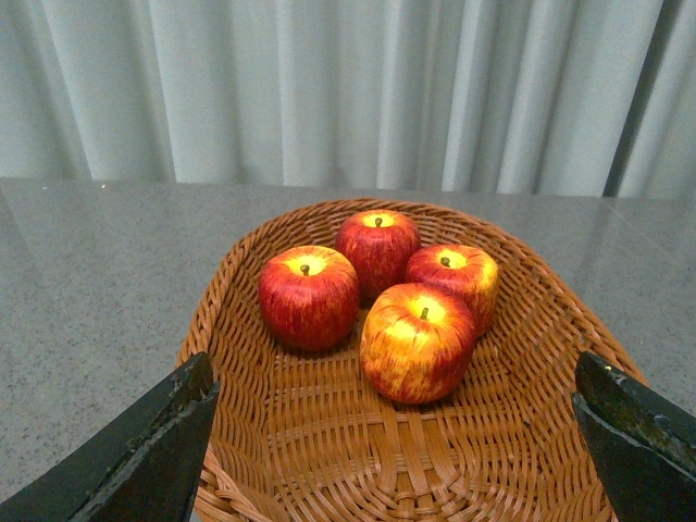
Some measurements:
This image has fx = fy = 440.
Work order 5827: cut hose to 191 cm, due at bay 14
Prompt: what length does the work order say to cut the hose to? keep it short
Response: 191 cm

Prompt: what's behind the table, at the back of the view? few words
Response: A pale curtain

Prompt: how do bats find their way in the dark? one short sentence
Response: Most bats use echolocation, listening for echoes of their own calls.

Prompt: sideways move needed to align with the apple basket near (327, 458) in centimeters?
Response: It's 2.0 cm to the left.

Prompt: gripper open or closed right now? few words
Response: Open, jaws wide apart

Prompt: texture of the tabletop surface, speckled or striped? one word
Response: Speckled

